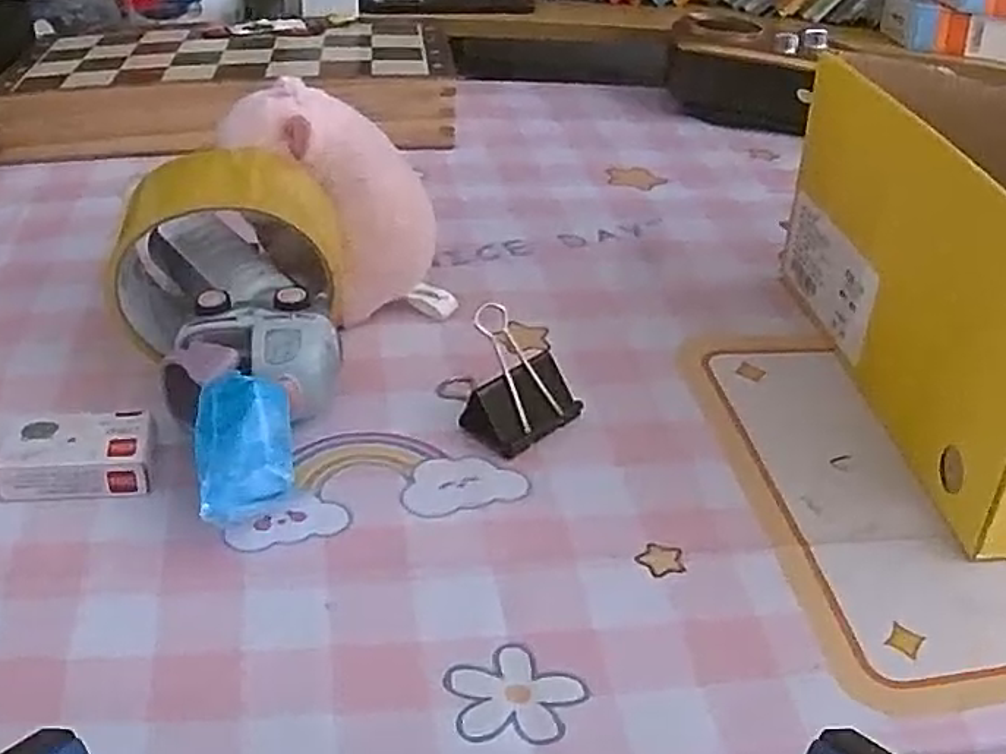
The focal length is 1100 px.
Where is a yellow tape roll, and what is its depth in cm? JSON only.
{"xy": [220, 252], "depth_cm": 42.0}
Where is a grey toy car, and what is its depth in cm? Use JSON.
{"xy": [255, 355], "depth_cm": 38.3}
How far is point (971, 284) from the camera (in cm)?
34.6
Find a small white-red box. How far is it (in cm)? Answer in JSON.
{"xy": [73, 454], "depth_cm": 36.6}
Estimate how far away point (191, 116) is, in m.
0.609
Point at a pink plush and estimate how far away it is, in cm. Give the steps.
Position in the image: (334, 192)
Endpoints: (267, 84), (412, 296)
Size in pixels = √((412 − 267)² + (296 − 84)²) = 257 px
Actual size ≈ 11.0 cm
Depth = focal length × actual size ÷ size in pixels = 1100 × 11.0 ÷ 257 = 47.1 cm
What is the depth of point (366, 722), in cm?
29.7
